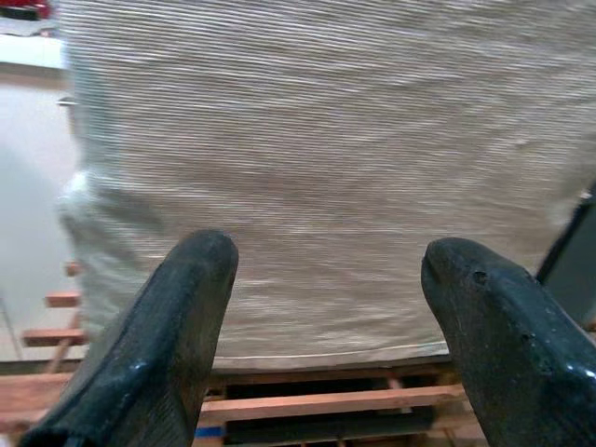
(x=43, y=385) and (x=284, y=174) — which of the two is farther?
(x=43, y=385)

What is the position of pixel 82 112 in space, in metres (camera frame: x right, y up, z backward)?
(-0.111, 0.058, -0.188)

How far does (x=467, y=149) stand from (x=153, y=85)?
7.22 inches

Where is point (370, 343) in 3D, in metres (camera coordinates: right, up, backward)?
(0.058, -0.095, -0.298)

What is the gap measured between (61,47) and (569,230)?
35.2 centimetres

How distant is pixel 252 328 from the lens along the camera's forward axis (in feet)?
0.880

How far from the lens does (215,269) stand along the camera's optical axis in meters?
0.080

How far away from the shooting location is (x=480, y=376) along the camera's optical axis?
0.073m

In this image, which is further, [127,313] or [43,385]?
[43,385]

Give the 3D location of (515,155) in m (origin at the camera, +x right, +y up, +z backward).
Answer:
(0.139, 0.044, -0.233)

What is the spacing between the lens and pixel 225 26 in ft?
0.574

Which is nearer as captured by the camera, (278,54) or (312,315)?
(278,54)

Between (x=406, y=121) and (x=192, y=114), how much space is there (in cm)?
11.9

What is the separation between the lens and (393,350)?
0.308 meters

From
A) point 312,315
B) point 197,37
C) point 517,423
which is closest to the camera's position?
point 517,423

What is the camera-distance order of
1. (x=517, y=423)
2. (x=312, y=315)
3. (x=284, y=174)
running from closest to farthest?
(x=517, y=423) < (x=284, y=174) < (x=312, y=315)

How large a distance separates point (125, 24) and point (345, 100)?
0.373 ft

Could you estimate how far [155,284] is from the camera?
67mm

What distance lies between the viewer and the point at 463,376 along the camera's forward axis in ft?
0.267

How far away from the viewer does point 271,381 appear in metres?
0.306

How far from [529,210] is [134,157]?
0.856ft

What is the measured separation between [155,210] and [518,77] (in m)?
0.224

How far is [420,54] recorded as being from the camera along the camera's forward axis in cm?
19.3
